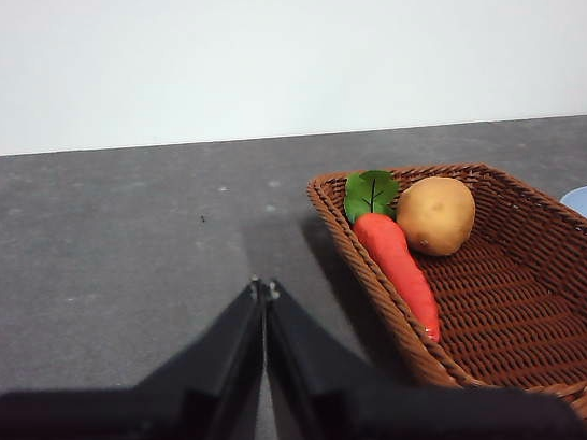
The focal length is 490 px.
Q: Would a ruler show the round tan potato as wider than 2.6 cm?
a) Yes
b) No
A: a
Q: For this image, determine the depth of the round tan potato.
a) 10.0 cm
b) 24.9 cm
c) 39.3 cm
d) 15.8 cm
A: c
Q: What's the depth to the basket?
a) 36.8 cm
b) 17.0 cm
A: a
